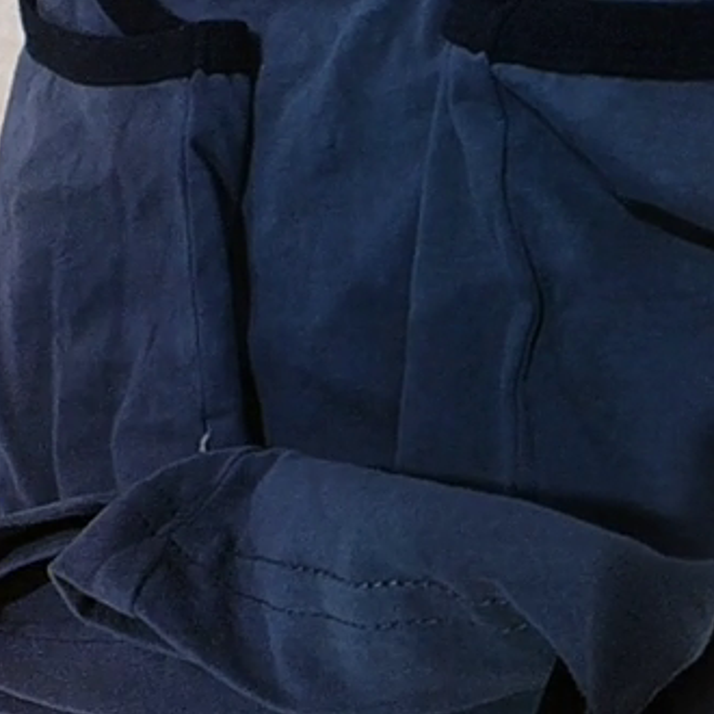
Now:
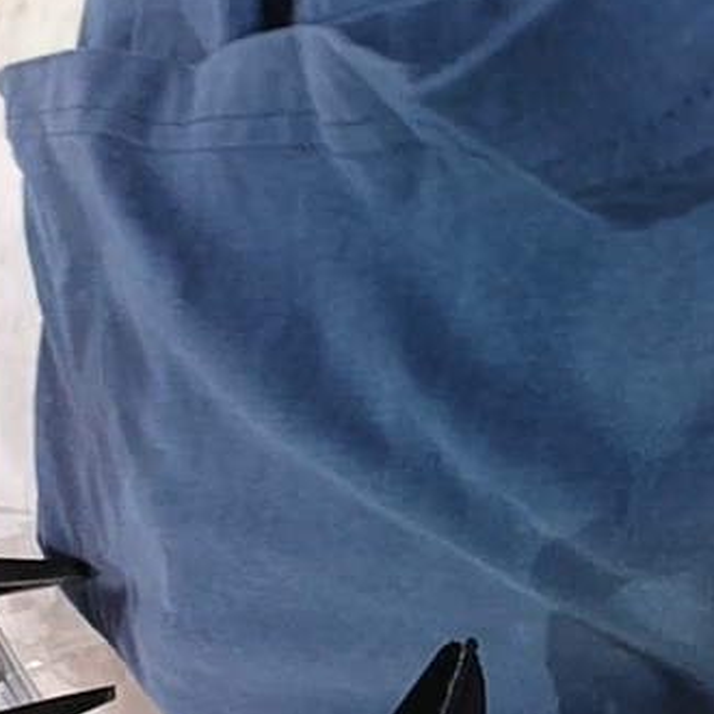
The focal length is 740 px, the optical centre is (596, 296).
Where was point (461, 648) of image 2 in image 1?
on the gripper
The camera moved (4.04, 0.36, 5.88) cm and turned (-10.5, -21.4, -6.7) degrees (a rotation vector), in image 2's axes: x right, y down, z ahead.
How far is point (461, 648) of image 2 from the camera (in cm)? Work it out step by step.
Same point in image 1: it moves with the camera, so can't triangulate
Depth by eye: about 8.8 cm
